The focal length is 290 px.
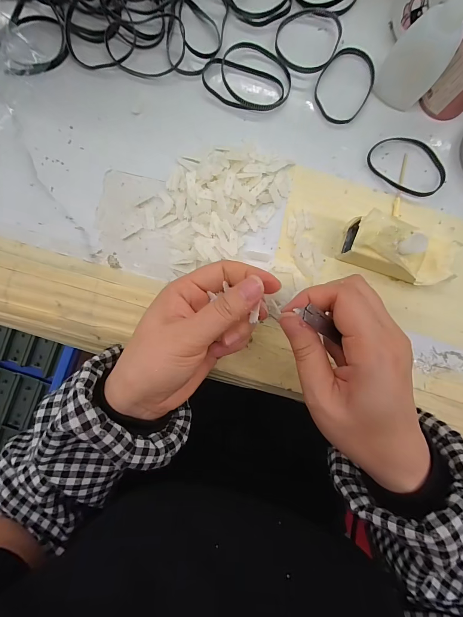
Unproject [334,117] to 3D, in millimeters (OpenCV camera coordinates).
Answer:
(93, -172, 259)

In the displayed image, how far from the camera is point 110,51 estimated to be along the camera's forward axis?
255 millimetres

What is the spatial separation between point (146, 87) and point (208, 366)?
25.4cm

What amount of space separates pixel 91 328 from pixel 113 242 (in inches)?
3.06

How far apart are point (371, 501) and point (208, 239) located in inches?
9.02

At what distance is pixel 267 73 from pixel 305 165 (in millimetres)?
88

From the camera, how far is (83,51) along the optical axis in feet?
0.836

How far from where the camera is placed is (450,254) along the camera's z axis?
22.6 centimetres

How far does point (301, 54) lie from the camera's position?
0.255 m

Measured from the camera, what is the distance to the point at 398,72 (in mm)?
235

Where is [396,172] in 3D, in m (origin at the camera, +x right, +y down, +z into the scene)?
(0.150, -0.124, 0.260)

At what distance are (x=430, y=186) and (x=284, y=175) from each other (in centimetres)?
13.2

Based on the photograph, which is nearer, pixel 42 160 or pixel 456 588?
pixel 456 588

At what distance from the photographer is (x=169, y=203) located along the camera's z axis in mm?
252

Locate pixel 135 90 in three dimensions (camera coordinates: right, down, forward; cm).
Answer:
(-8.7, -19.7, 25.9)

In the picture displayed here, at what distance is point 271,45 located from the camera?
0.255m

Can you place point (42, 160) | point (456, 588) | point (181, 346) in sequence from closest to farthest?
point (181, 346)
point (456, 588)
point (42, 160)

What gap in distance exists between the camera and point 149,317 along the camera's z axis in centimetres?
19.1

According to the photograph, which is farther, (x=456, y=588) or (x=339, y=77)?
(x=339, y=77)

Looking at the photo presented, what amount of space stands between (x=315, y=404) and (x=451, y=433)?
113mm

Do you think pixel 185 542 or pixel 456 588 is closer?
pixel 456 588

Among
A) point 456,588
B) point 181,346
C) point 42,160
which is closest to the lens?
point 181,346

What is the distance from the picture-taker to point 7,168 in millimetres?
253
